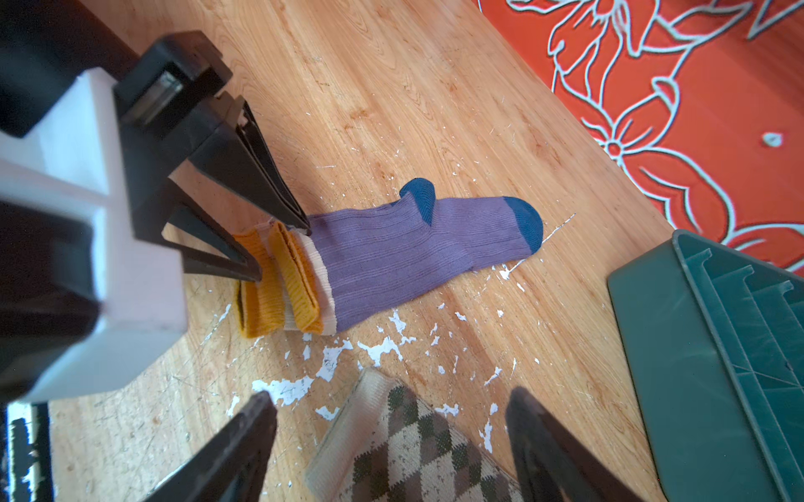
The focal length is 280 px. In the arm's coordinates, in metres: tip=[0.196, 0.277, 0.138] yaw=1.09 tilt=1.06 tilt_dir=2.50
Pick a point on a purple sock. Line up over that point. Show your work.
Purple sock: at (383, 253)
Spot straight below the gripper: (342, 418)
Gap right in the image ≈ 0.027 m
Gap up in the image ≈ 0.122 m
Image right, in the arm's axes = (cos(yaw), sin(yaw)) = (cos(1.09), sin(1.09)) = (0.462, 0.887)
Image up, in the arm's axes = (-sin(yaw), cos(yaw)) = (-0.887, 0.462)
Move = gap right · image right + gap up · image up = 0.027 · (0.462, 0.887) + 0.122 · (-0.887, 0.462) = (-0.096, 0.080) m
New position = tip + move = (0.196, 0.277) + (-0.096, 0.080) = (0.100, 0.357) m
Length of the move = √((-0.096)² + 0.080²) = 0.125 m
Already lined up (within 0.02 m)? 0.125 ≥ 0.02, so no
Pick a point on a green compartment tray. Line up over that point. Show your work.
Green compartment tray: at (716, 455)
Spot straight below the gripper: (342, 418)
Gap right in the image ≈ 0.275 m
Gap up in the image ≈ -0.023 m
Image right, in the arm's axes = (cos(yaw), sin(yaw)) = (cos(1.09), sin(1.09)) = (0.462, 0.887)
Image up, in the arm's axes = (-sin(yaw), cos(yaw)) = (-0.887, 0.462)
Move = gap right · image right + gap up · image up = 0.275 · (0.462, 0.887) + (-0.023) · (-0.887, 0.462) = (0.147, 0.233) m
New position = tip + move = (0.196, 0.277) + (0.147, 0.233) = (0.343, 0.510) m
Length of the move = √(0.147² + 0.233²) = 0.275 m
Already lined up (within 0.02 m)? 0.275 ≥ 0.02, so no
